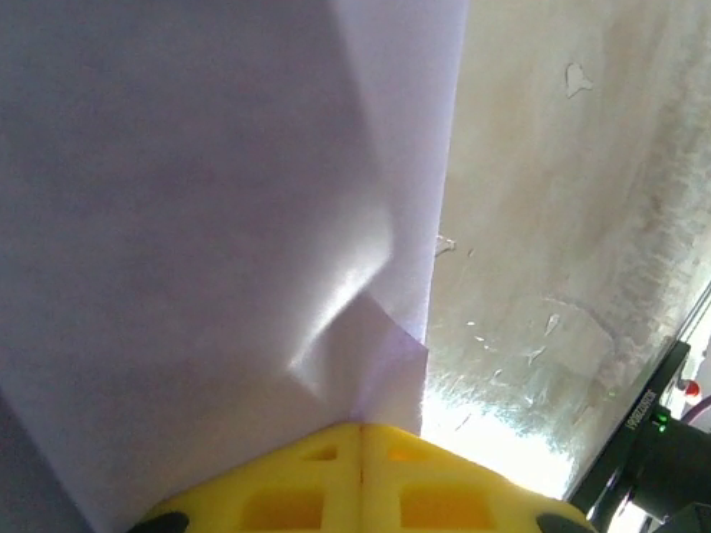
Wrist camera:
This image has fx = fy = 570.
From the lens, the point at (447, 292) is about 4.1 inches away.
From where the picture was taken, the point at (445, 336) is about 4.4 inches away.
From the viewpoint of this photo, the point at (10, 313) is 1.8 inches away.
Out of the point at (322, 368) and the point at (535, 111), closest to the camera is the point at (322, 368).
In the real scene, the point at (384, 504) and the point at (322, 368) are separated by 0.9 inches, point to point.
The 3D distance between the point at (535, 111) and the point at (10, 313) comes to 3.7 inches.
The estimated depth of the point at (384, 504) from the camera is 2.7 inches.
